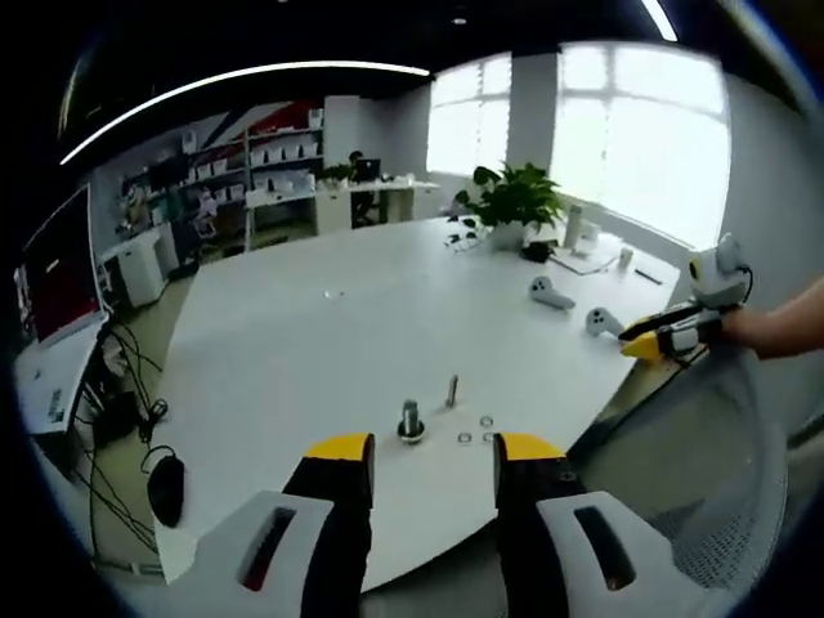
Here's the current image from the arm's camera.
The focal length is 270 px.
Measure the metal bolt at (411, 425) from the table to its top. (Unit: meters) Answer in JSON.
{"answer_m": 0.069}
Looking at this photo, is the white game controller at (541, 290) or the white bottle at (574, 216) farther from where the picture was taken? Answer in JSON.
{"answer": "white bottle"}
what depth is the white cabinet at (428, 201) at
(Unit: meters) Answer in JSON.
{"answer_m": 3.623}
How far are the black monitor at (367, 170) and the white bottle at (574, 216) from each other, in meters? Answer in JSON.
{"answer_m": 3.371}
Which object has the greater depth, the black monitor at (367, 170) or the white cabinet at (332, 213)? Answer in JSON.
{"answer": "black monitor"}
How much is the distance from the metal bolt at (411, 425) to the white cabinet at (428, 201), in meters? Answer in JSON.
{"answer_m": 3.734}
